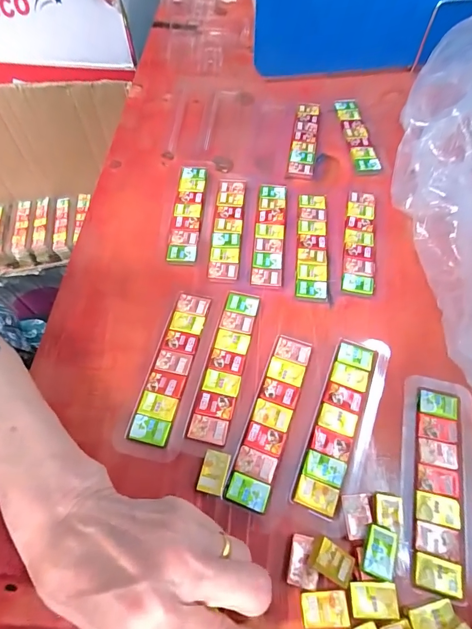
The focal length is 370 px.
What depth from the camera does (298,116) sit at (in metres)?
0.432

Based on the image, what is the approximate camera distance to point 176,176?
0.391m

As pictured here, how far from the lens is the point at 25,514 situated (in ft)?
0.644

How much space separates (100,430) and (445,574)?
0.228 m

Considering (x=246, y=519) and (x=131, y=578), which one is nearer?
(x=131, y=578)

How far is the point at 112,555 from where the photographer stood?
0.177 meters

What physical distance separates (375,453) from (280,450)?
6.5cm

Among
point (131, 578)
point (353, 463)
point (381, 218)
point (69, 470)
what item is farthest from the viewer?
point (381, 218)

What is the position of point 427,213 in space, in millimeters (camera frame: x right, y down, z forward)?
(162, -85, 313)

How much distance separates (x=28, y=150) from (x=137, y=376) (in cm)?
61.6

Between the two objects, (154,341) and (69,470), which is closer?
(69,470)

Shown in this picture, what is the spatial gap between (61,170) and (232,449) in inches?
26.98

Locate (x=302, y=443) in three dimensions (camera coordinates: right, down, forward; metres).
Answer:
(0.044, 0.086, 0.247)

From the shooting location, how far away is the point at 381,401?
0.264 m

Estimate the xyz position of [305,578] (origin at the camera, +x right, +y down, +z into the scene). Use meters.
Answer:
(0.040, 0.150, 0.211)

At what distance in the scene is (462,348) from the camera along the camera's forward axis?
0.713ft

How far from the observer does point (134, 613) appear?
0.157 metres

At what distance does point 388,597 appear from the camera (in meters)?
0.207

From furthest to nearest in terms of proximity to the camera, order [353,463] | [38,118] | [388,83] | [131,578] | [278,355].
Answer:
[38,118]
[388,83]
[278,355]
[353,463]
[131,578]

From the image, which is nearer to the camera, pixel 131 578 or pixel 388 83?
pixel 131 578

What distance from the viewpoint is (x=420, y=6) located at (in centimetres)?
64.6

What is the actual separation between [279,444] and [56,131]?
0.667 m

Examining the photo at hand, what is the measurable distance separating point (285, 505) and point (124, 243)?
25.4cm
